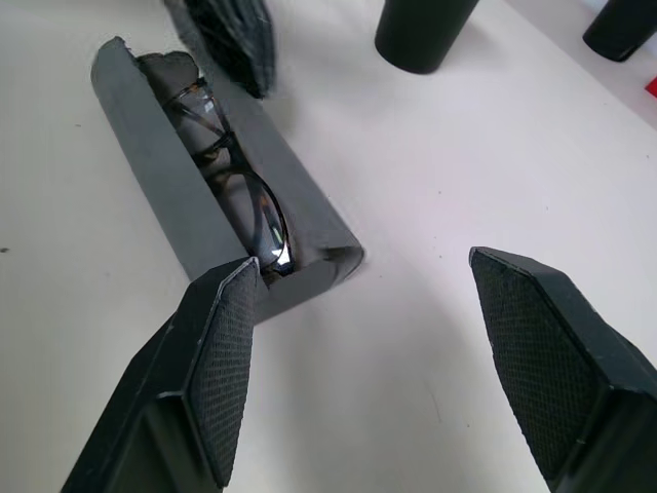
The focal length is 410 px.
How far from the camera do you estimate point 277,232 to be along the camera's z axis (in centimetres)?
16.5

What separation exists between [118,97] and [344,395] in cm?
16.9

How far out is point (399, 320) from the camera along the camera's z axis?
186mm

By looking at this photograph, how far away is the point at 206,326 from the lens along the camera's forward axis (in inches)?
2.62

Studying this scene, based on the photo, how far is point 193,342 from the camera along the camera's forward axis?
0.210 feet

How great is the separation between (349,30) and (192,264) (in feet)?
0.857

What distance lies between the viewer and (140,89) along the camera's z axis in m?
0.187

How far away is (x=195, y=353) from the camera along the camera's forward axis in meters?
0.062

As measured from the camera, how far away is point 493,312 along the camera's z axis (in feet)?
0.304

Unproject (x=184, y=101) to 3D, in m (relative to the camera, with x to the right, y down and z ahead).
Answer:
(-0.069, -0.071, 0.198)

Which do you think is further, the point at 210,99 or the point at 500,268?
the point at 210,99

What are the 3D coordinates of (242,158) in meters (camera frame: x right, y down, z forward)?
(-0.037, -0.039, 0.181)

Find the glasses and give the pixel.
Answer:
[241,195]

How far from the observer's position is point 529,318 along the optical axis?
0.074 metres

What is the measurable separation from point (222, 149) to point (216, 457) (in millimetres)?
146

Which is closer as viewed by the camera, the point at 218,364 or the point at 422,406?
the point at 218,364

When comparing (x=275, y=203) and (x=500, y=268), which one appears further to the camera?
(x=275, y=203)

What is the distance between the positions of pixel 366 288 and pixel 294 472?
85 millimetres
